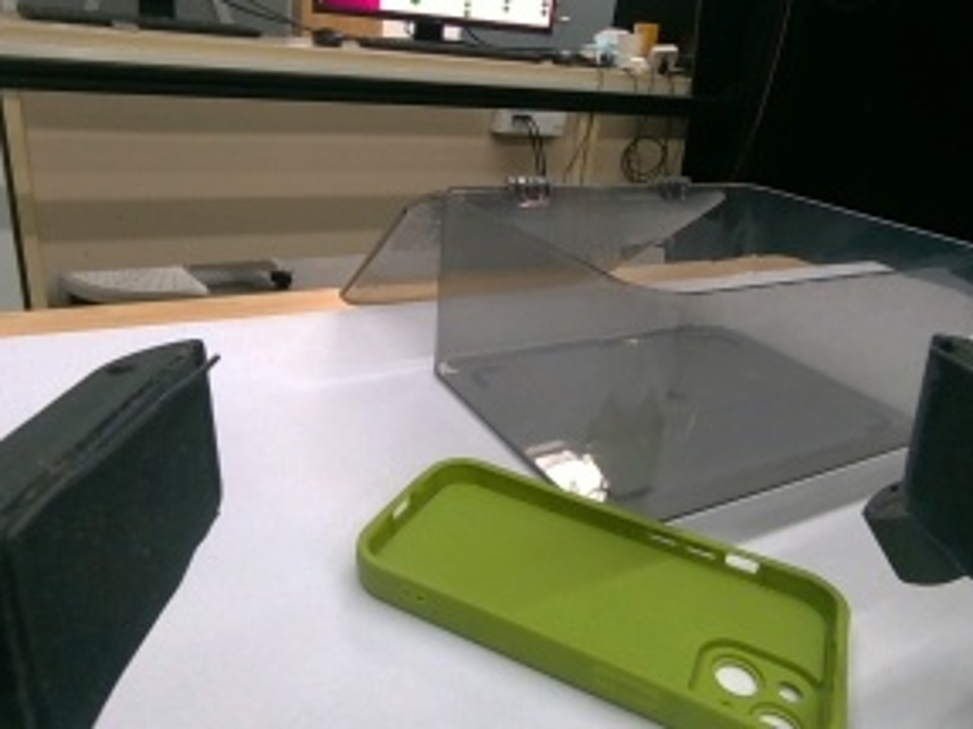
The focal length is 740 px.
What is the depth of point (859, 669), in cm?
22.7
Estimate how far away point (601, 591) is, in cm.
24.6
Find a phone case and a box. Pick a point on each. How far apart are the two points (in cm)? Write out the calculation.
Phone case: at (689, 628), depth ≈ 23.3 cm
Box: at (689, 327), depth ≈ 25.1 cm
Gap across the image ≈ 9.6 cm
Depth gap = 25.1 - 23.3 = 1.8 cm
Total distance = sqrt(gap across the image^2 + depth gap^2) = sqrt(9.6^2 + 1.8^2) = 9.8 cm
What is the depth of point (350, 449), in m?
0.32
